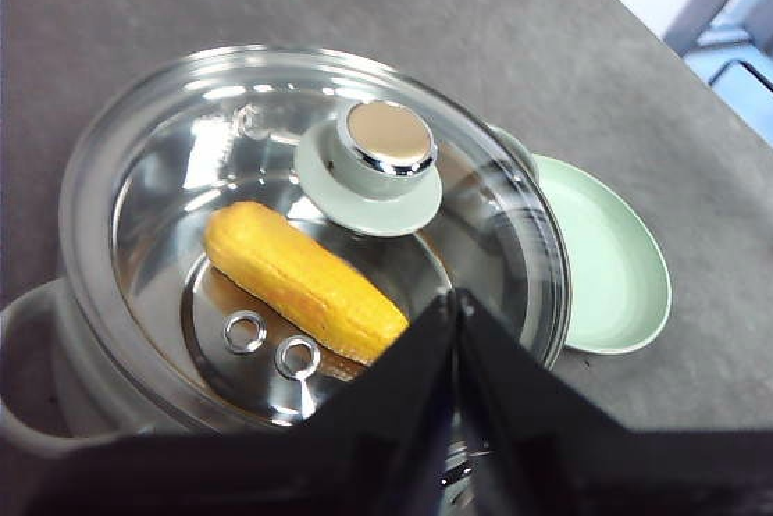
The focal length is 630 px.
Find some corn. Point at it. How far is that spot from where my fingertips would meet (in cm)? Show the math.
Where the fingertips would meet: pixel (454, 310), depth ≈ 13.3 cm
Corn: pixel (306, 284), depth ≈ 33.3 cm
Forward = object depth - fingertip depth = 33.3 - 13.3 = 20.0 cm
Right of the fingertips ≈ -7.8 cm
Down from the fingertips ≈ 2.7 cm
Distance = √(forward² + right² + down²) = √(20.0² + (-7.8)² + 2.7²) = 21.6 cm
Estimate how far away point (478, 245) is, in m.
0.40
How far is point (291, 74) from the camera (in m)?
0.37
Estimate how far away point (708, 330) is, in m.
0.57
